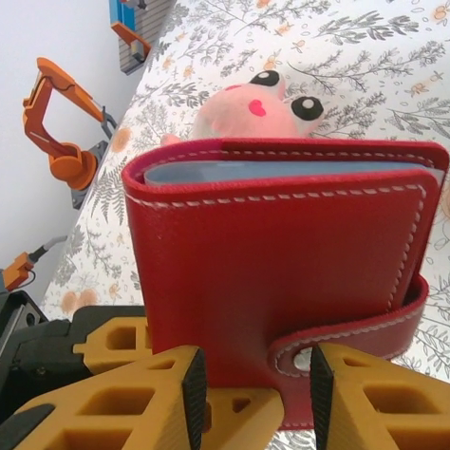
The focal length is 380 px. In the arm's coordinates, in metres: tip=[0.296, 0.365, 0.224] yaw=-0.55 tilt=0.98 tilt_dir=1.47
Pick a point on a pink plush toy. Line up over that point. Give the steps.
Pink plush toy: pixel (265, 100)
Spot straight below the gripper: (284, 364)
Offset right in the image: about -0.077 m
Offset up in the image: about 0.213 m
Image right, in the arm's axes = (cos(yaw), sin(yaw)) = (cos(-0.55), sin(-0.55)) = (0.853, -0.523)
Image up, in the arm's axes = (-sin(yaw), cos(yaw)) = (0.523, 0.853)
Move = offset right * image right + offset up * image up = -0.077 * (0.853, -0.523) + 0.213 * (0.523, 0.853) = (0.046, 0.222) m
Target = tip + move = (0.296, 0.365) + (0.046, 0.222) = (0.342, 0.587) m
Length of the move = sqrt(0.046^2 + 0.222^2) = 0.227 m
Lined up already (within 0.02 m)? 0.227 >= 0.02, so no
